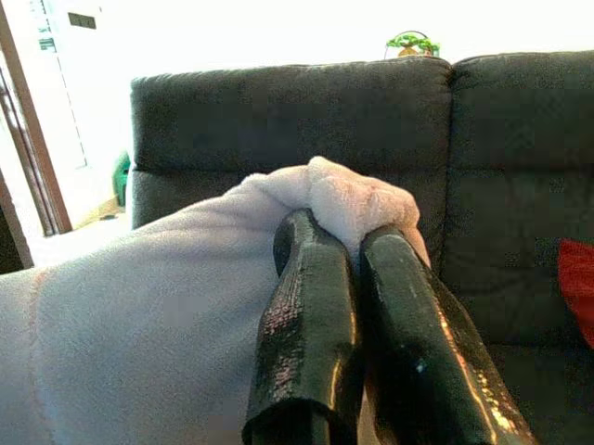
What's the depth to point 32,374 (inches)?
3.3 in
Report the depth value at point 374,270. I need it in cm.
6.8 cm
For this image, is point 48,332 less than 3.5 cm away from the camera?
no
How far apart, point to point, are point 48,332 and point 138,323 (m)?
0.021 m
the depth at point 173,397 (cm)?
8.1 cm
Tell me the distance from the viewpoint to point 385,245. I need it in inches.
2.9 in
